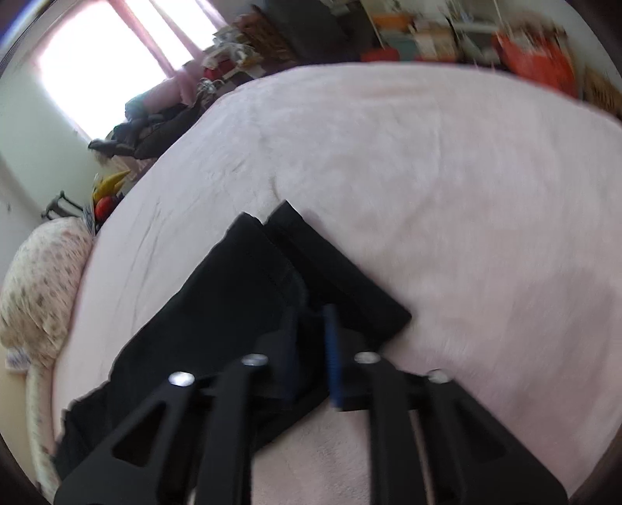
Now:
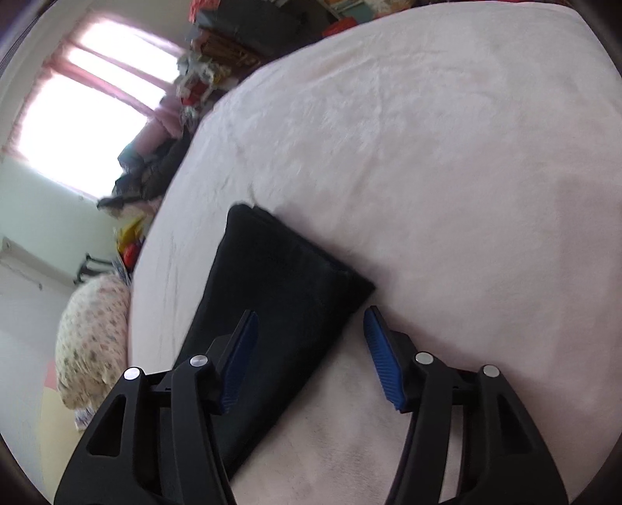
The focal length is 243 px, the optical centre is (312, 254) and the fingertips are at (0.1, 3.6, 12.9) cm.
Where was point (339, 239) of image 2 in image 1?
[381, 264]
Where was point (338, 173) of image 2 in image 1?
[388, 199]
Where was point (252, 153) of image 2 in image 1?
[280, 145]
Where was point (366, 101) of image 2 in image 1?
[425, 141]
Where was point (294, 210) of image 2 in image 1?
[330, 220]
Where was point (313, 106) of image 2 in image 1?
[364, 123]
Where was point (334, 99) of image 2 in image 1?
[390, 126]
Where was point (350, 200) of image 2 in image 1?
[399, 230]
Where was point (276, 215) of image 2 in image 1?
[303, 217]
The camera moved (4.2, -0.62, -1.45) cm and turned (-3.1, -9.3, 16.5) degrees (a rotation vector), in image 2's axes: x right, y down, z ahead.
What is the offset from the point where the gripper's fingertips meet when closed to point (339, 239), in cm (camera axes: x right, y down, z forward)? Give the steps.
Match in image 1: (381, 264)
Lens distortion: small
With the camera's turn undone = (381, 264) rotated by (3.1, 9.3, -16.5) degrees = (424, 224)
Shift in x = 424 − 339 = 85 px
Pixels from centre = 424 − 312 = 112 px
Depth = (focal length × move right − pixels from centre × move ahead) / shift = (243 × 4.2 − 112 × (-1.45)) / 85 = (1020.6 − (-162.4)) / 85 = 1183 / 85 = 13.9 cm
Right of the camera = (x − centre x) × depth / focal length = (339 − 312) × 13.9 / 243 = 1.5 cm
Down from the camera = (y − centre y) × depth / focal length = (239 − 254) × 13.9 / 243 = -0.9 cm
Offset = (right, down, depth) − fingertips = (1.5, -0.9, 13.9) − (0.1, 3.6, 12.9) = (1.4, -4.5, 1.0) cm
Between the fingers? no
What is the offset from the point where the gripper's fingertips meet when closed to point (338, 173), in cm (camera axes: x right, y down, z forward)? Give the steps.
Match in image 1: (388, 199)
Lens distortion: small
With the camera's turn undone = (388, 199) rotated by (3.1, 9.3, -16.5) degrees = (412, 154)
Shift in x = 412 − 338 = 74 px
Pixels from centre = 412 − 312 = 100 px
Depth = (focal length × move right − pixels from centre × move ahead) / shift = (243 × 4.2 − 100 × (-1.45)) / 74 = (1020.6 − (-145)) / 74 = 1165.6 / 74 = 15.8 cm
Right of the camera ≈ 1.8 cm
Down from the camera ≈ -5.5 cm
Offset = (right, down, depth) − fingertips = (1.8, -5.5, 15.8) − (0.1, 3.6, 12.9) = (1.7, -9.1, 2.9) cm
Between the fingers? no
